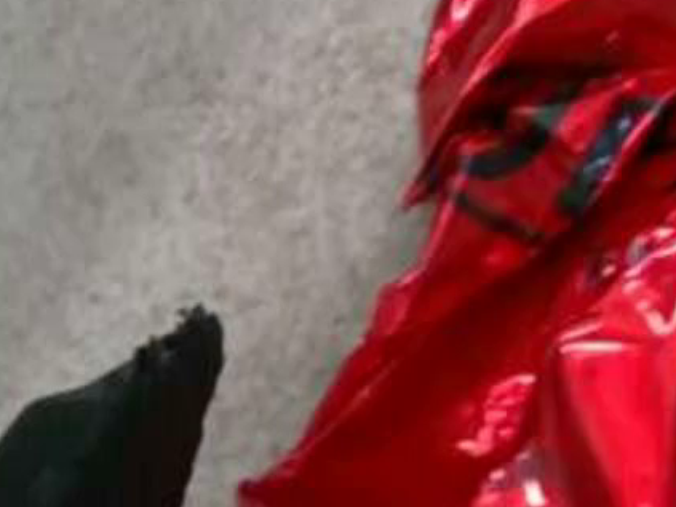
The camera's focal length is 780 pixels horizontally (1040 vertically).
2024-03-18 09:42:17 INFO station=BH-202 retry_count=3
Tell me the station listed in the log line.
The station listed is BH-202.

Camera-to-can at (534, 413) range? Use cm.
roughly 11.1 centimetres

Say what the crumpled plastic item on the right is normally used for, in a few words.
Holding or packaging things.

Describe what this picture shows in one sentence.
A shiny, crumpled red plastic bag or wrapper with black markings lies on a mottled grey surface, with a dark, rough-tipped object at the lower left.

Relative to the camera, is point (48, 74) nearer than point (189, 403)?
no

